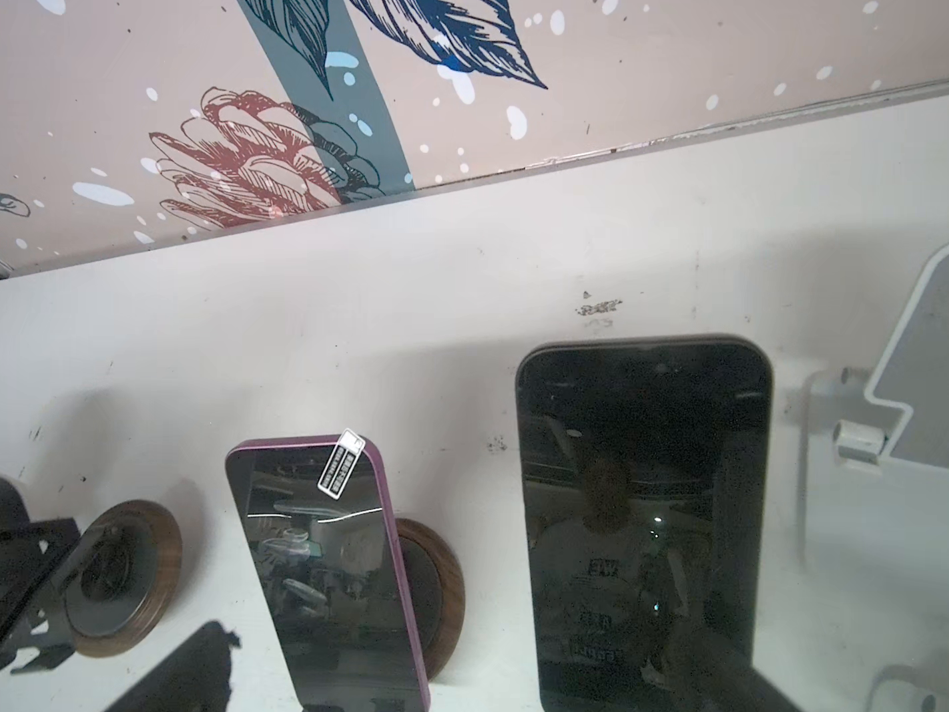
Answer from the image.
Q1. I need to know whether the purple-edged phone near (324,545) is less than 30 cm from the hand's fingertips. Write 1 for yes and 0 for no.
A1. 1

